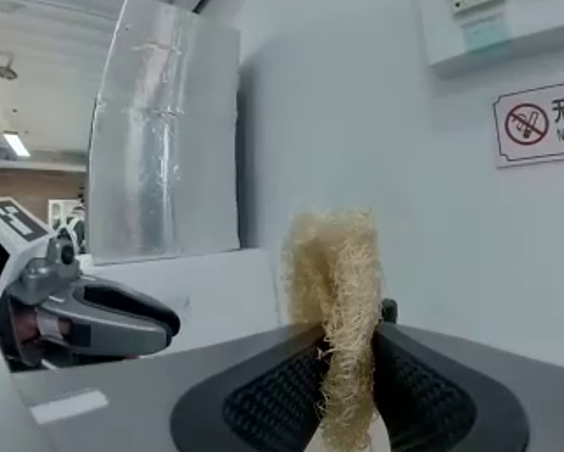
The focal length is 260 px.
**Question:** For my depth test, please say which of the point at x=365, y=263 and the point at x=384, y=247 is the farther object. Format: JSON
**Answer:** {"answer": "point at x=384, y=247"}

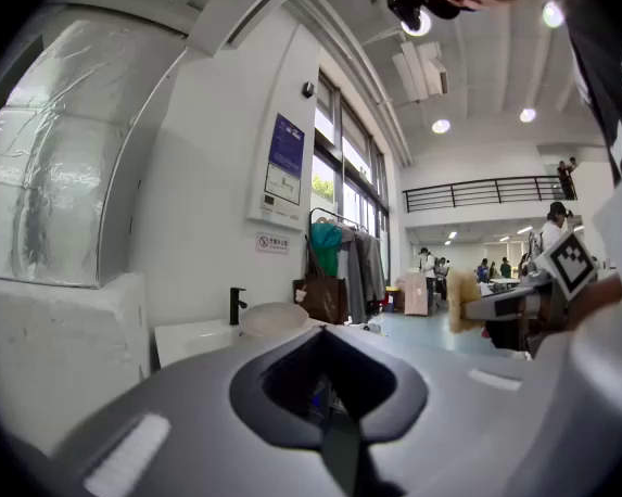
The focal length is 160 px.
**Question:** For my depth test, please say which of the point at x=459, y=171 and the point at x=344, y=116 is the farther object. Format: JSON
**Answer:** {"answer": "point at x=459, y=171"}

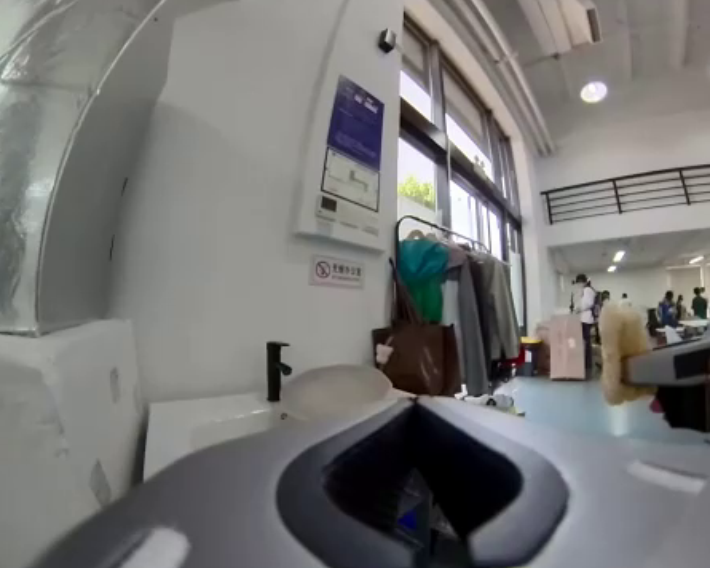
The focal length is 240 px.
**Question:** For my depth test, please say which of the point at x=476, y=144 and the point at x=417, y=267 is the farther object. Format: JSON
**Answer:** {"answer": "point at x=476, y=144"}

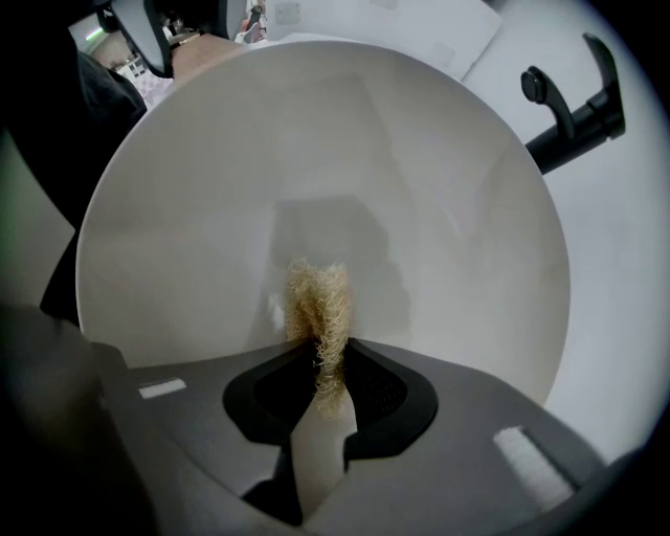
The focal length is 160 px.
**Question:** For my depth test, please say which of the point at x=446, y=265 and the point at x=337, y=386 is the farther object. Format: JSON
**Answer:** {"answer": "point at x=446, y=265"}

